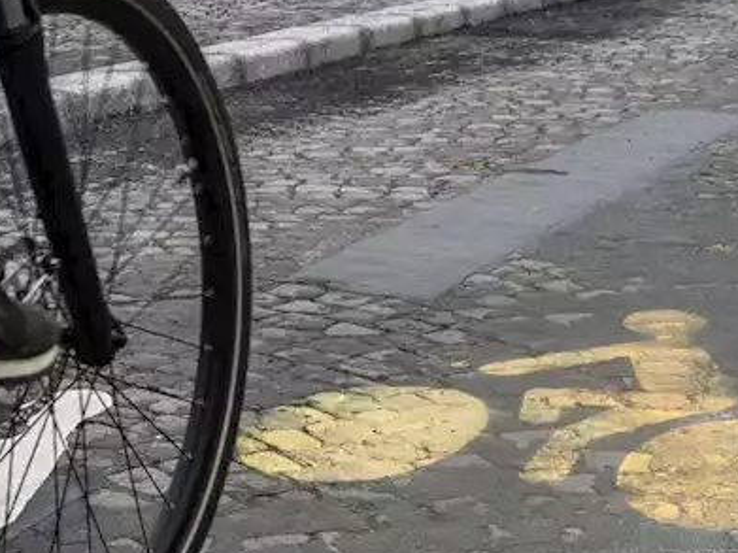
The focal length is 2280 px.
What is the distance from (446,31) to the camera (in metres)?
13.1

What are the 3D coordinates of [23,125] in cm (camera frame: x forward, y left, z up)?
(273, 42, 18)

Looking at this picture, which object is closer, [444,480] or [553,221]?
[444,480]

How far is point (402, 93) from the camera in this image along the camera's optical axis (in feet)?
33.4

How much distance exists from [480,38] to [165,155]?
9.83 meters

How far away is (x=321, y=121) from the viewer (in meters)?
9.21

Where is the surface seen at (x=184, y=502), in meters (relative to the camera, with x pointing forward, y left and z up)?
(3.24, 0.26, -0.32)

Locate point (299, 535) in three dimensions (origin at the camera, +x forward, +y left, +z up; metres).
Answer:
(3.73, 0.11, -0.42)

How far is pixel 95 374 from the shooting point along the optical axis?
3.00m

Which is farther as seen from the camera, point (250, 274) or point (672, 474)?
point (672, 474)

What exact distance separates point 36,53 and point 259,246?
3.80 m

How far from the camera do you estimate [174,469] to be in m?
3.26

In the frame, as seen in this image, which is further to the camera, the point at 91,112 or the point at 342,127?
the point at 342,127

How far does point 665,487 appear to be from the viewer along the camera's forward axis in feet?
13.2

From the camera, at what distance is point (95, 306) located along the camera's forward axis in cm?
290

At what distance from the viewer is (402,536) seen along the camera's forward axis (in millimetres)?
3725

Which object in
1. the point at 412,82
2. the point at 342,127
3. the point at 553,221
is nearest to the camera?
the point at 553,221

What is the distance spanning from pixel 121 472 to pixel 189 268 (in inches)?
12.2

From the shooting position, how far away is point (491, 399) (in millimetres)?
4689

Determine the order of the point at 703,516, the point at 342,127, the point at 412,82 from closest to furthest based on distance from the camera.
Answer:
the point at 703,516, the point at 342,127, the point at 412,82

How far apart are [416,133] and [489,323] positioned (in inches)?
138

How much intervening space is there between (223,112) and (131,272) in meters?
0.27

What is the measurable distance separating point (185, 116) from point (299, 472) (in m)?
1.15
